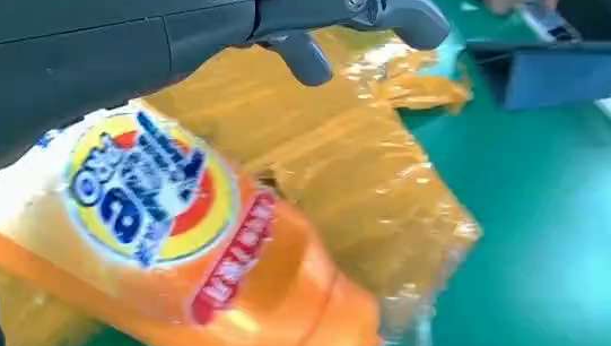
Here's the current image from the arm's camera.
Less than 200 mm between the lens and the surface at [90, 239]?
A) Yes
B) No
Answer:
A
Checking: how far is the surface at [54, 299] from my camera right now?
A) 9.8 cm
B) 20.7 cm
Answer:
B
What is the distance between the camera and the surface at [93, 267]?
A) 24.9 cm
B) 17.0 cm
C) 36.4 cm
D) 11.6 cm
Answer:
B
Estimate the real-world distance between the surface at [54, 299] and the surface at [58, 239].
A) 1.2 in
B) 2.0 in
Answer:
B
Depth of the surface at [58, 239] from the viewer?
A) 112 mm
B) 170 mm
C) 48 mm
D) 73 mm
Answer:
B
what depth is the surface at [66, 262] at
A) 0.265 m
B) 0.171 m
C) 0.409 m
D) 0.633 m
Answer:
B
